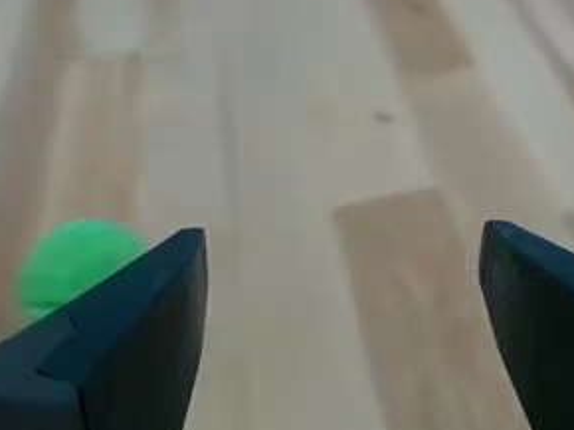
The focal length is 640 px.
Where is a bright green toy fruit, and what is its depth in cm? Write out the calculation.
Position in the image: (80, 254)
Endpoints: (21, 293), (121, 226)
Apparent size = sqrt((121 - 21)**2 + (293 - 226)**2) = 120 px
True size ~ 4.1 cm
Distance = focal length * true size / apparent size = 640 * 4.1 / 120 = 21.9 cm
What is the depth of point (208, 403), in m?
0.229
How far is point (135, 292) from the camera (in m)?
0.079
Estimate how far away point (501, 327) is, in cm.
9.7
